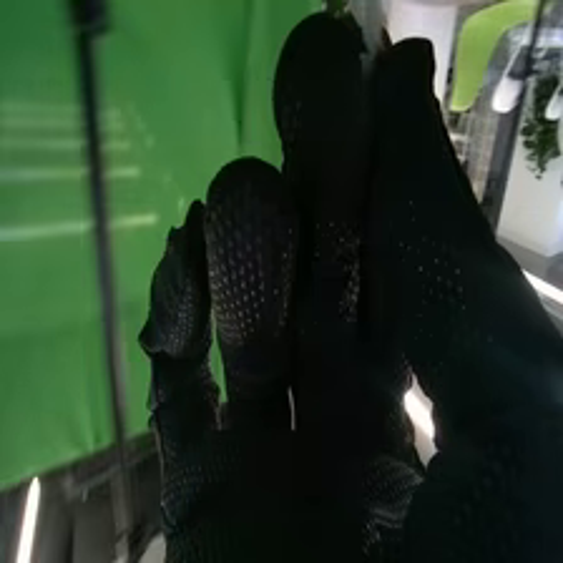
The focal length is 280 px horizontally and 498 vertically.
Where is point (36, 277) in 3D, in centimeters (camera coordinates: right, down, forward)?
(-87.1, -0.3, 98.9)

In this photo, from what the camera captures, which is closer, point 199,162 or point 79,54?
point 79,54

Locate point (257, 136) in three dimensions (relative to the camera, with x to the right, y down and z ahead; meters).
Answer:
(-0.110, -0.332, 1.179)

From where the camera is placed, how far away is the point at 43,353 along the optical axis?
1.050m

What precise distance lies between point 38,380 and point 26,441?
149 mm

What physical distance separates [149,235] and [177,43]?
0.425 metres

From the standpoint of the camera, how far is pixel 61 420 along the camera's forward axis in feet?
3.728

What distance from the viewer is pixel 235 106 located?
1140mm

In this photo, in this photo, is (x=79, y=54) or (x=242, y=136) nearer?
(x=79, y=54)

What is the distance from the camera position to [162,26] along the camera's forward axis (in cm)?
97.3

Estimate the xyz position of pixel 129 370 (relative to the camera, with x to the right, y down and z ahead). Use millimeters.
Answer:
(-672, 224, 1227)

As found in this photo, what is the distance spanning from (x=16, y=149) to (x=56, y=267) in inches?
9.56

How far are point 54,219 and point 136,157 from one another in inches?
11.82

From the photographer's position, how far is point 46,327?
1038 millimetres

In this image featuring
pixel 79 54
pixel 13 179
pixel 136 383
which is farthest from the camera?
pixel 136 383

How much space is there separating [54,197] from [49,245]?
0.323 feet

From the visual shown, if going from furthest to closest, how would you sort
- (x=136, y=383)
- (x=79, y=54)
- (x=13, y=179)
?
(x=136, y=383), (x=13, y=179), (x=79, y=54)

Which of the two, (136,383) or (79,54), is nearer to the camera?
(79,54)

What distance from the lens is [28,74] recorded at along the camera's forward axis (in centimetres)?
87.5

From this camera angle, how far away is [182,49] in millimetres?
1013

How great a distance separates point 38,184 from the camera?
94.2cm

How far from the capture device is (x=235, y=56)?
3.562ft

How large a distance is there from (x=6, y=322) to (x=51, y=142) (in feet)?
1.264
